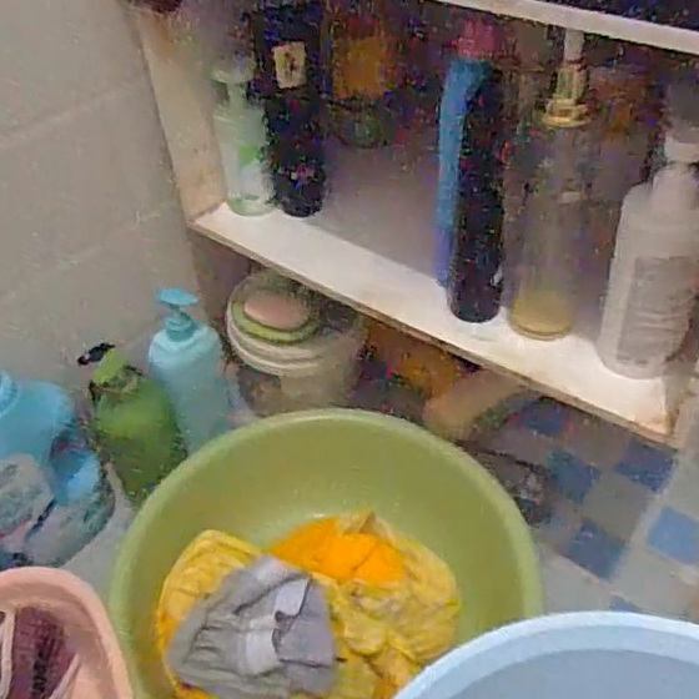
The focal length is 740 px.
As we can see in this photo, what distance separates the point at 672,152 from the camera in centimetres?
51.1

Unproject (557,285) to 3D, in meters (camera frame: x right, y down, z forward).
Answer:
(0.180, -0.056, 0.643)

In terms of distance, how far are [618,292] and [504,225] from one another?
11.6 centimetres

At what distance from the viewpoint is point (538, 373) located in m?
0.634

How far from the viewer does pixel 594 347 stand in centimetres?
63.9

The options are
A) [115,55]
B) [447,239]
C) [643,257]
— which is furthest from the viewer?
[115,55]

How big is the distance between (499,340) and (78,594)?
1.579 feet

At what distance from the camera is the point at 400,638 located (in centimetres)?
73.9

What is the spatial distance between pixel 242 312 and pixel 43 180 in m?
0.275

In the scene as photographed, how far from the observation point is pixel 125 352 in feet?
2.893

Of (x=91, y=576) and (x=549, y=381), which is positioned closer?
(x=549, y=381)

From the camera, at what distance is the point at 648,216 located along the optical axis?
21.28 inches

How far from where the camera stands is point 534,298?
2.161ft

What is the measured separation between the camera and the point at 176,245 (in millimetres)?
926

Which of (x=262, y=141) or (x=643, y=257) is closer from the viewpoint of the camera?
(x=643, y=257)

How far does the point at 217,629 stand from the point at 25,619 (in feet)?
0.616

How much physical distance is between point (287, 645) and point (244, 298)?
430mm

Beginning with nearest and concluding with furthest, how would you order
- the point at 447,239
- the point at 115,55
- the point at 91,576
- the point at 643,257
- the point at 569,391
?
the point at 643,257
the point at 569,391
the point at 447,239
the point at 115,55
the point at 91,576

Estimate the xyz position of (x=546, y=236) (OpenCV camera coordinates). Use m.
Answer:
(0.166, -0.095, 0.627)

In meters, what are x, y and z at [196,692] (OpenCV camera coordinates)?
(-0.142, 0.318, 0.688)

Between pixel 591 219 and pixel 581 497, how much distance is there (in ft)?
1.481

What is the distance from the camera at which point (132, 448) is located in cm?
91.2

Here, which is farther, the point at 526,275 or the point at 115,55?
the point at 115,55
